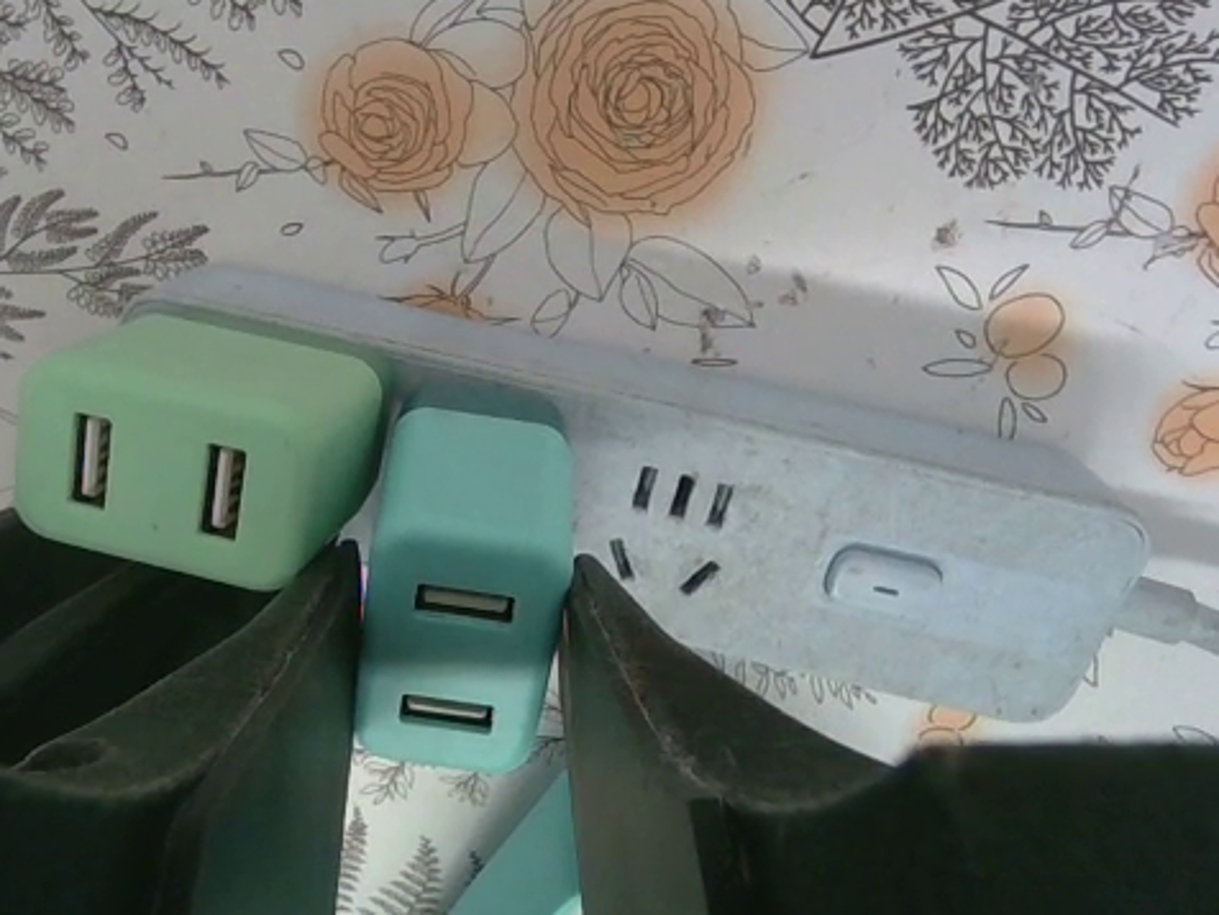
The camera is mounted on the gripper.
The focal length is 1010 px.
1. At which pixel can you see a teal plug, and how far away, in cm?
(462, 513), 12.8 centimetres
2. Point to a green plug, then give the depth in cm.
(190, 462), 12.7 centimetres
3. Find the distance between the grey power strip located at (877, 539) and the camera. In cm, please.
Approx. 16.3 centimetres.
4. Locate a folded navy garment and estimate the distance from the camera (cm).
The camera can't see the folded navy garment from here.
